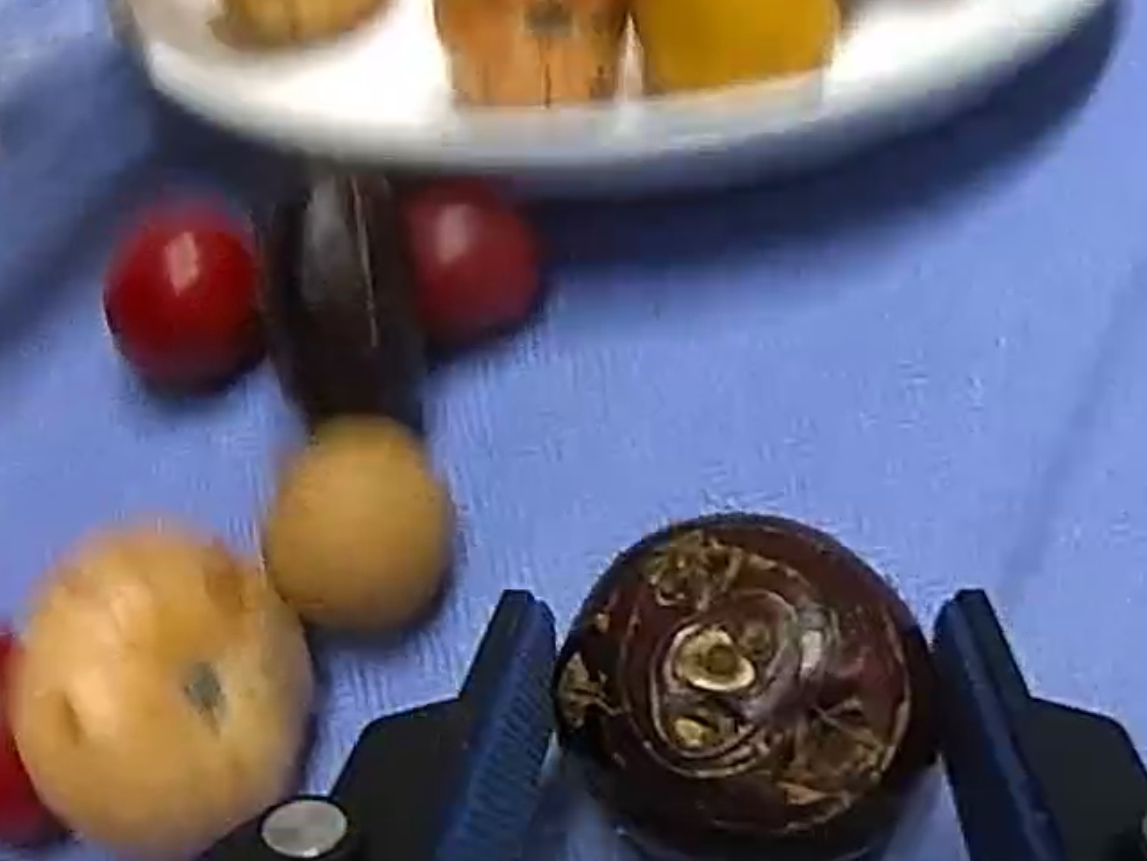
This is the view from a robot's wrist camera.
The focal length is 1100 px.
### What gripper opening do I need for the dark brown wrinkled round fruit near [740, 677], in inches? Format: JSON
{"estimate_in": 1.6}

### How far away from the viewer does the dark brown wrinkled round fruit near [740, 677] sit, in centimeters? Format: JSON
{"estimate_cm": 10.8}

